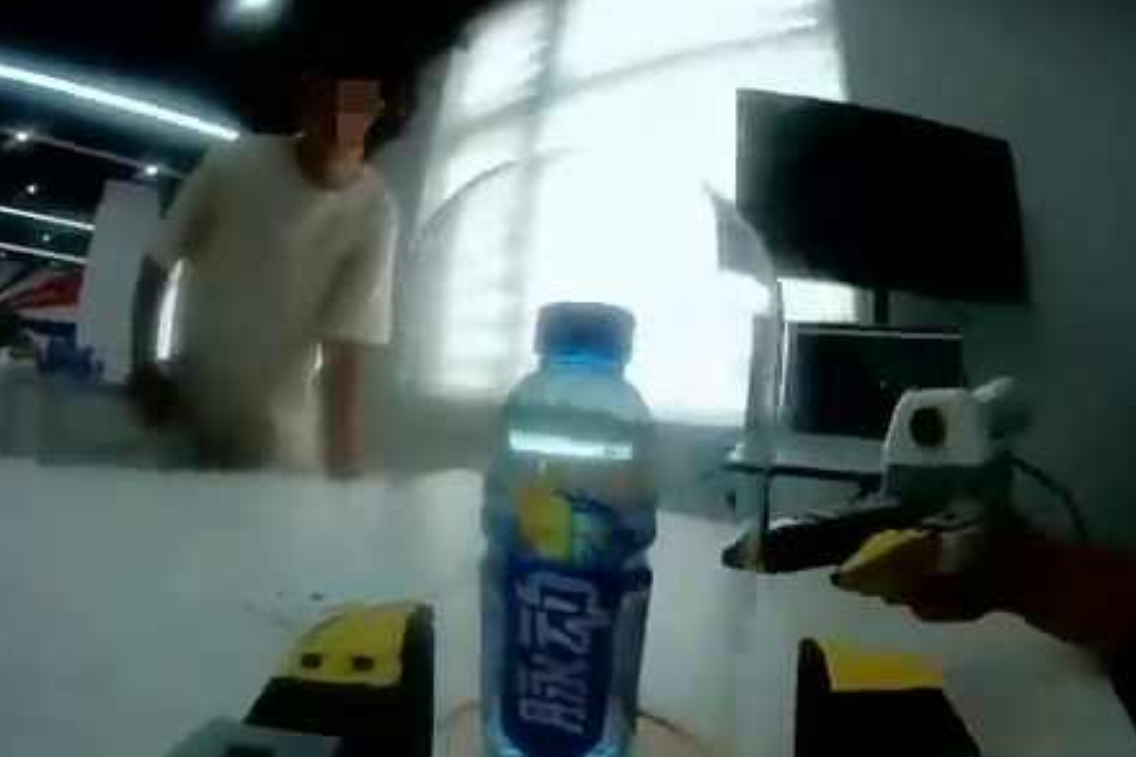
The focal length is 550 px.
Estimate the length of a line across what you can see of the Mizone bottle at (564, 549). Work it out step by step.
Physical span ≈ 6.4 cm
Edge pixels: (484, 546), (649, 554)
Apparent span = √((649 − 484)² + (554 − 546)²) = 165 px
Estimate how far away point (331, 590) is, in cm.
43.4
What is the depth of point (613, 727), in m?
0.204
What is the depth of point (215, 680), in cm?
23.2
